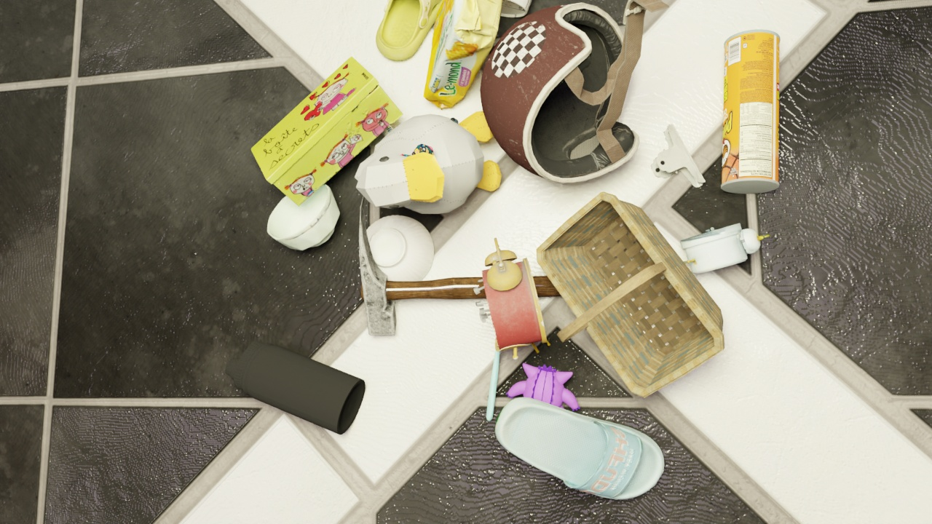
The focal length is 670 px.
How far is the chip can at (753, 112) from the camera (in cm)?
94.5
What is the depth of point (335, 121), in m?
0.987
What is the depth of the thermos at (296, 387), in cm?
100.5
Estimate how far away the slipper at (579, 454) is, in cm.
89.6
